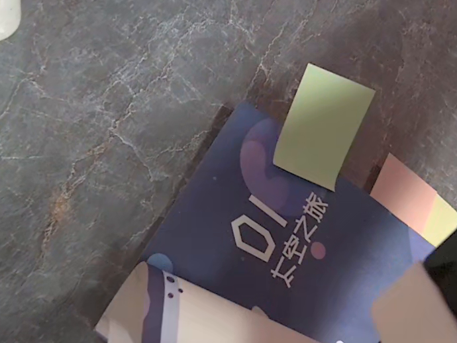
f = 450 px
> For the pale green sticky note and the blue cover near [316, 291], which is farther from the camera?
The pale green sticky note.
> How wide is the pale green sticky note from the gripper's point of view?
5.9 centimeters.
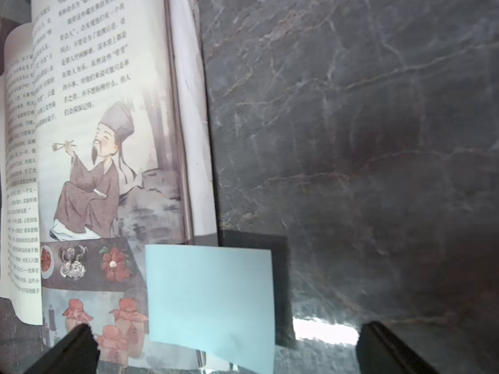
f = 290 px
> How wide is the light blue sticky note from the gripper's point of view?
5.4 centimeters.
